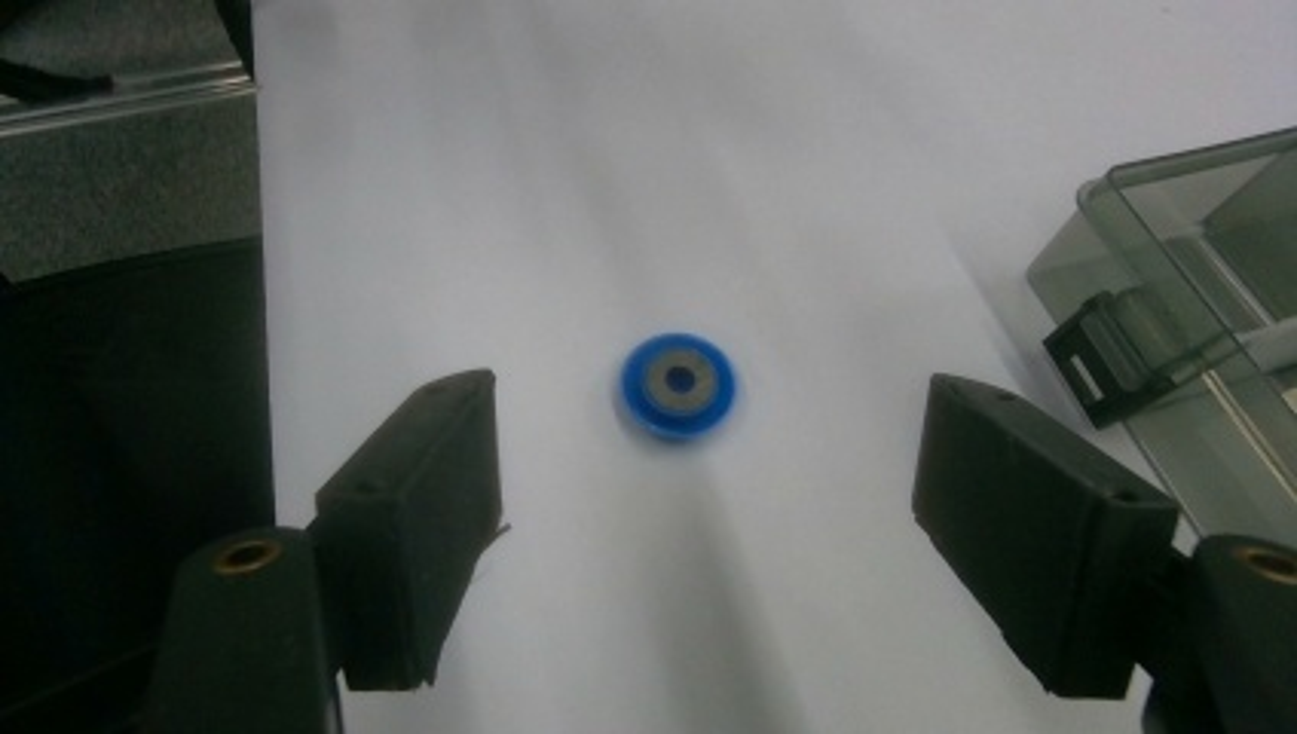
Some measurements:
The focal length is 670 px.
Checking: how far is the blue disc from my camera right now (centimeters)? 17.1 centimetres
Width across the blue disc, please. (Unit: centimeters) 2.8 centimetres
